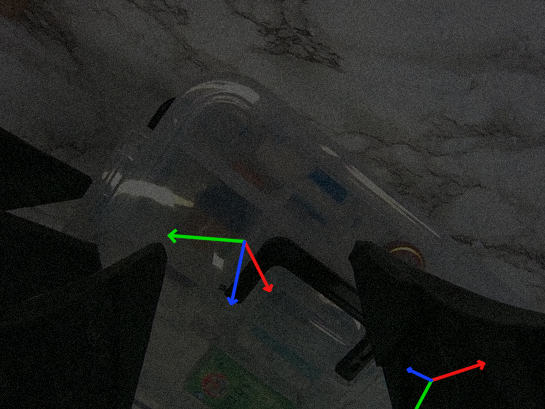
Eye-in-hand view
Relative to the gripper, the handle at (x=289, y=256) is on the right.
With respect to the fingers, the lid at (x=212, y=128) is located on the left.
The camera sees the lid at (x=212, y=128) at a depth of 14.0 cm.
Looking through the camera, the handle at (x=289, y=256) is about 15.3 cm away.
